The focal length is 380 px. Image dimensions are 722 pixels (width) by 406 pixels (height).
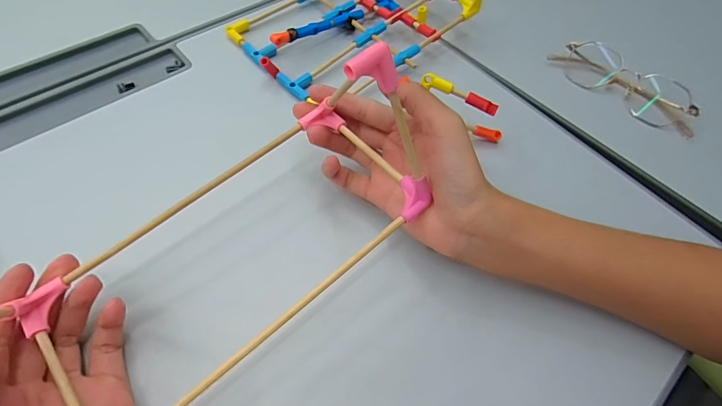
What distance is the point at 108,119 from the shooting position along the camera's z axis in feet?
1.102

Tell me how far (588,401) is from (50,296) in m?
0.327

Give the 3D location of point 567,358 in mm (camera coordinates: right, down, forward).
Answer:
(136, 102, 245)

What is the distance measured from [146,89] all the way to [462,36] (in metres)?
0.330

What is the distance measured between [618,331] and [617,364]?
2.1 cm

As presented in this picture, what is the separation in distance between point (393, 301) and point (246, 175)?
0.146 meters

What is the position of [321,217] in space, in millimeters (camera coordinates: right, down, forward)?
(-30, 11, 295)

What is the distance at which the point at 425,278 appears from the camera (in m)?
0.268

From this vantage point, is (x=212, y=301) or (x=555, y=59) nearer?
(x=212, y=301)

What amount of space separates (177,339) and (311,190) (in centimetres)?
13.5

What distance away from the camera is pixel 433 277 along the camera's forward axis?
268mm

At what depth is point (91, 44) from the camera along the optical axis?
38.5cm

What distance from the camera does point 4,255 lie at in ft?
0.888

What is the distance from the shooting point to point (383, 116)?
271 millimetres

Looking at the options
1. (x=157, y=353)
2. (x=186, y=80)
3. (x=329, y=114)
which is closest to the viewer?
(x=157, y=353)

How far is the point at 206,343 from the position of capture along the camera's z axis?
245mm

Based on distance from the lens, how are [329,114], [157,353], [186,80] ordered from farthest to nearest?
1. [186,80]
2. [329,114]
3. [157,353]

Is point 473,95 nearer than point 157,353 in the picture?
No

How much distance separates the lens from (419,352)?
0.811ft

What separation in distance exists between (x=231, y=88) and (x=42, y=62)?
0.589 feet

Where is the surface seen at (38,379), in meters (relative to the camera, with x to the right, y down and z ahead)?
(-0.170, 0.094, 0.208)

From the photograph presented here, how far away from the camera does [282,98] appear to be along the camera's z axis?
358 millimetres
